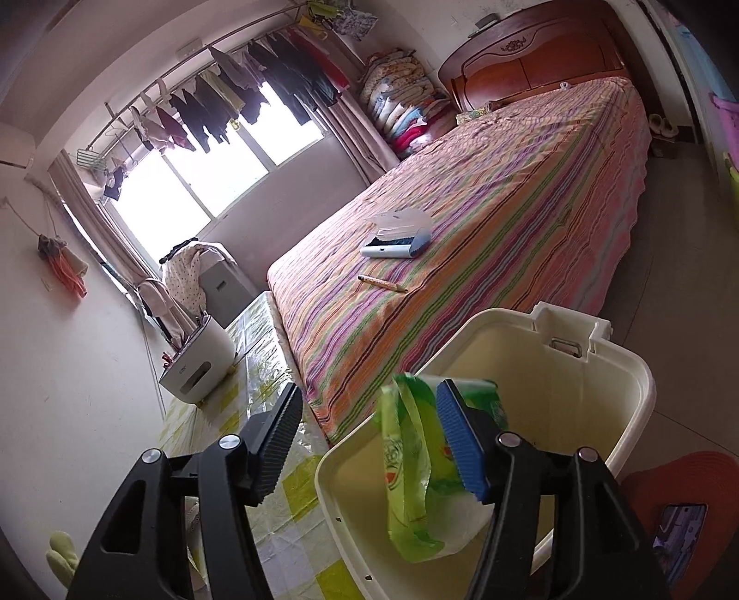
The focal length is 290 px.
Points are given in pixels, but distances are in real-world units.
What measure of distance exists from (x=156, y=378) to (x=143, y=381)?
0.334 feet

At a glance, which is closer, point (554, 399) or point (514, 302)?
point (554, 399)

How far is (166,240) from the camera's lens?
2.188 meters

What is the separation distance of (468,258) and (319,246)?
0.717 meters

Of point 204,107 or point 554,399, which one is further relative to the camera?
point 204,107

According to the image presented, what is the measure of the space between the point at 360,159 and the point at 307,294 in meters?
2.485

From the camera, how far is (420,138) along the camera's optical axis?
215.2 cm

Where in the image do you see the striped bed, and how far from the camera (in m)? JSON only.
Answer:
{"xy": [508, 221], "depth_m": 0.379}

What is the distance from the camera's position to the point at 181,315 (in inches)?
63.79

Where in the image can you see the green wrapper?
(406, 471)

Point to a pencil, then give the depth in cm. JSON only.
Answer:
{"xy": [381, 282], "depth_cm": 40.5}

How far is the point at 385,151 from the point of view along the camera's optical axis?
8.085ft

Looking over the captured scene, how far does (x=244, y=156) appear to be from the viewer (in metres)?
2.346

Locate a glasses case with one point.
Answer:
(397, 240)

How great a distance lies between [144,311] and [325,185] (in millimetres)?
2083

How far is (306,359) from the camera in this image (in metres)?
0.422

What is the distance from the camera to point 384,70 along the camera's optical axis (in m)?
1.821

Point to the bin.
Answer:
[646, 383]

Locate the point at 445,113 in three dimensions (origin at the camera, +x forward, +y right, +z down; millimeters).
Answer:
(2021, 681, -1799)

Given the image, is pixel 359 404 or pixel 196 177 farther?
pixel 196 177

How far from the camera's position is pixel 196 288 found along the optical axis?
1.892m

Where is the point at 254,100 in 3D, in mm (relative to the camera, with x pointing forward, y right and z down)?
(1655, -917, -1709)
